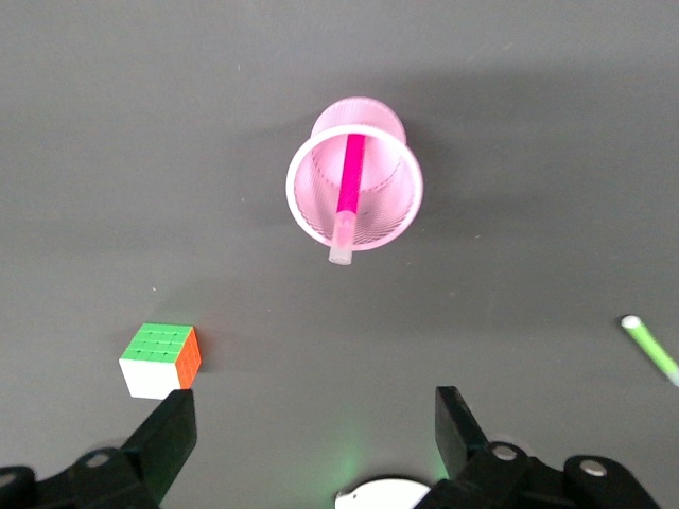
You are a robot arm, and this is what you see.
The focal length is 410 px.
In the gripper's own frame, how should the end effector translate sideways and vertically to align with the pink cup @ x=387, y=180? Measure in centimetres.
Move the gripper 4.9 centimetres right and 11.3 centimetres up.
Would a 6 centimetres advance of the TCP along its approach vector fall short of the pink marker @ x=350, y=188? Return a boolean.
True
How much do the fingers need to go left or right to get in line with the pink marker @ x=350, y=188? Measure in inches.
0.6 inches right, approximately.
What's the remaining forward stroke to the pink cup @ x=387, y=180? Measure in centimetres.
Estimated 20.7 centimetres.
